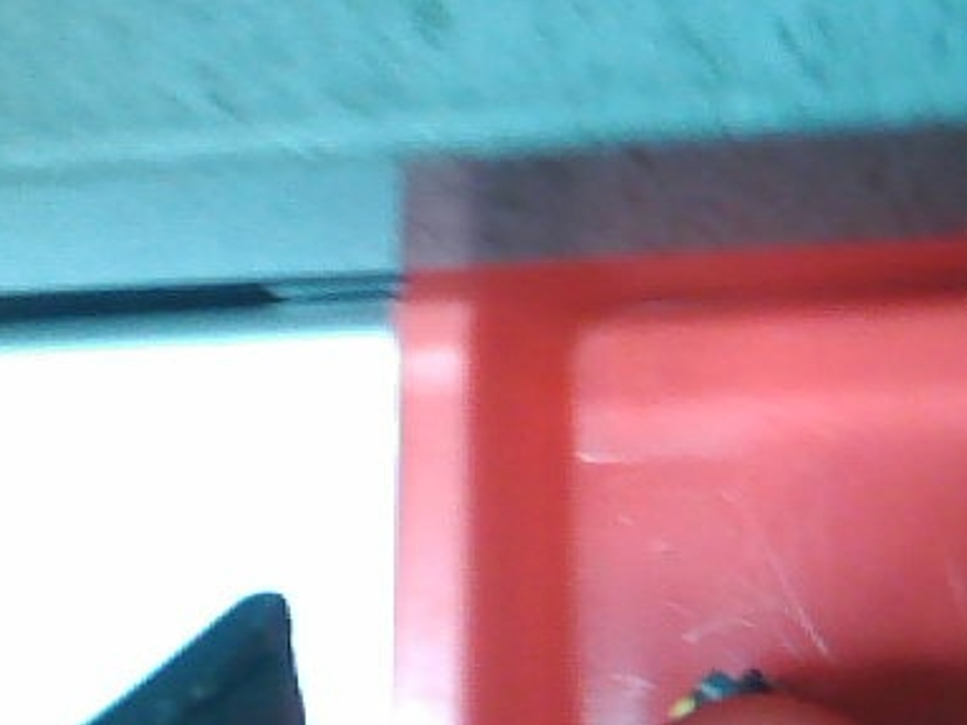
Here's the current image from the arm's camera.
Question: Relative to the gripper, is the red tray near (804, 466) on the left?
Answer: nope

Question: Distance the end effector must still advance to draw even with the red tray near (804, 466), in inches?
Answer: I'd say 3.8 inches.

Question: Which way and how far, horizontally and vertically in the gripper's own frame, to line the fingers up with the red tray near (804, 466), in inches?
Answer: Move 0.9 inches right and 1.0 inches down.

